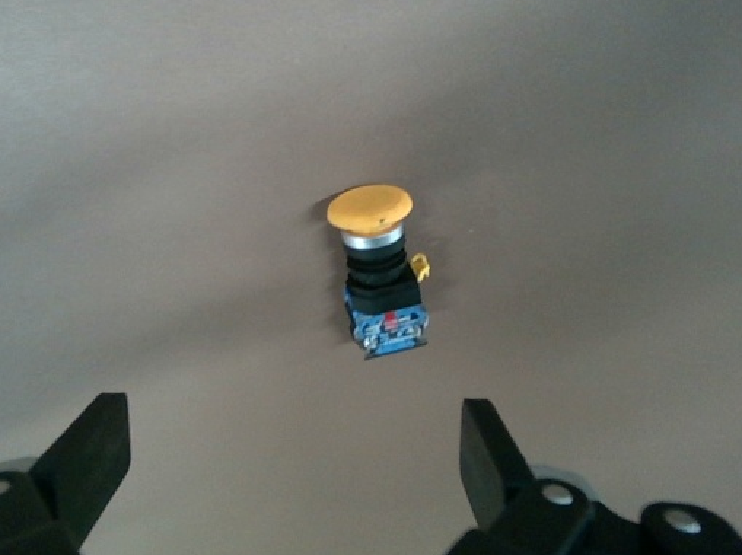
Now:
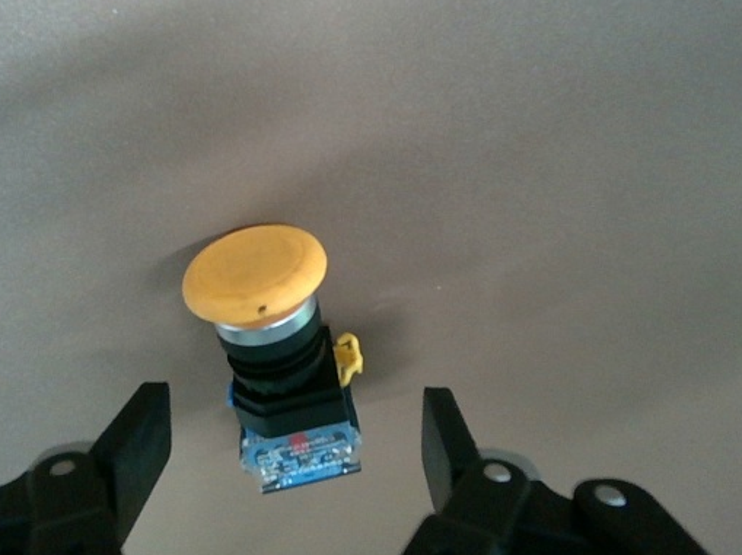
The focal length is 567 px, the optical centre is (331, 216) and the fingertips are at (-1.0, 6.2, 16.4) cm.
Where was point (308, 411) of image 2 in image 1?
[397, 295]
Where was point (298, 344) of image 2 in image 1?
[393, 251]
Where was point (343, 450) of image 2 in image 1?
[416, 327]
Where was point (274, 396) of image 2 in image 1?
[377, 286]
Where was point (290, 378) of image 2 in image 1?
[388, 273]
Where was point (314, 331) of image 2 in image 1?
[402, 245]
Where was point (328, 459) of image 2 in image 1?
[407, 333]
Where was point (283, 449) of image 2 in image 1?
[381, 324]
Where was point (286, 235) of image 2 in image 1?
[385, 189]
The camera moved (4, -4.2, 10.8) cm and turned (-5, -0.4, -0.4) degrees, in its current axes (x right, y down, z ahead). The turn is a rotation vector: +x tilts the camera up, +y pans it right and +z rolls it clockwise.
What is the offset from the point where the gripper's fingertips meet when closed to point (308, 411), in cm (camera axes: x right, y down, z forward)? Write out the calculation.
In image 1: (397, 295)
Lens distortion: small
Corrected for the turn = (397, 295) rotated by (5, 0.4, 0.4) degrees = (400, 246)
Disparity in y = 246 - 411 = -165 px
Pixels from centre = 246 - 216 = 30 px
Depth = (focal length · move down - pixels from centre · move ahead) / disparity = (567 · (-4.2) - 30 · 10.8) / (-165) = (-2381.4 - 324) / (-165) = -2705.4 / (-165) = 16.4 cm
Right of the camera = (x - centre x) · depth / focal length = (308 - 331) · 16.4 / 567 = -0.7 cm
Down from the camera = (y - centre y) · depth / focal length = (411 - 216) · 16.4 / 567 = 5.6 cm
Offset = (right, down, depth) - fingertips = (-0.7, 5.6, 16.4) - (-1.0, 6.2, 16.4) = (0.3, -0.6, 0.0) cm
Is that point where the fingertips would close? yes
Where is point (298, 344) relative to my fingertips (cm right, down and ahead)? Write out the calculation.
In image 1: (393, 251)
Lens distortion: small
Corrected for the turn = (393, 251) rotated by (5, 0.4, 0.4) degrees = (397, 202)
Disparity in y = 202 - 344 = -142 px
Pixels from centre = 202 - 216 = -14 px
Depth = (focal length · move down - pixels from centre · move ahead) / disparity = (567 · (-4.2) - (-14) · 10.8) / (-142) = (-2381.4 - (-151.2)) / (-142) = -2230.2 / (-142) = 15.7 cm
Right of the camera = (x - centre x) · depth / focal length = (298 - 331) · 15.7 / 567 = -0.9 cm
Down from the camera = (y - centre y) · depth / focal length = (344 - 216) · 15.7 / 567 = 3.5 cm
Offset = (right, down, depth) - fingertips = (-0.9, 3.5, 15.7) - (-1.0, 6.2, 16.4) = (0.1, -2.7, -0.7) cm
Is that point where the fingertips would close? no
